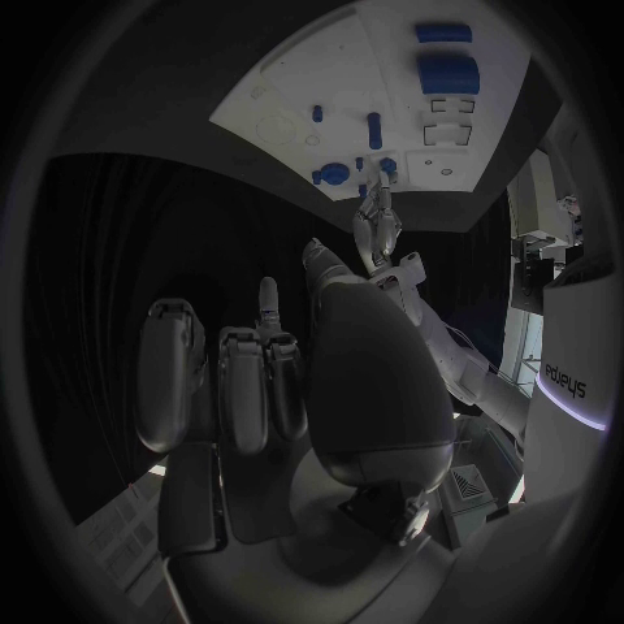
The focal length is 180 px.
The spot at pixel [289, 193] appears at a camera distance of forty-five centimetres.
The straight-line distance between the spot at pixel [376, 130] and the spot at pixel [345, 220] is fifty-three centimetres.
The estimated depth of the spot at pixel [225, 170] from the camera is thirty-one centimetres.
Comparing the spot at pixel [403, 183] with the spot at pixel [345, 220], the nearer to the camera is the spot at pixel [403, 183].
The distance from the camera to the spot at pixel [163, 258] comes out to fifty-two centimetres.
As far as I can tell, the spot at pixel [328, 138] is twenty-three centimetres from the camera.
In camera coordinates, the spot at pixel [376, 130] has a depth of sixteen centimetres.
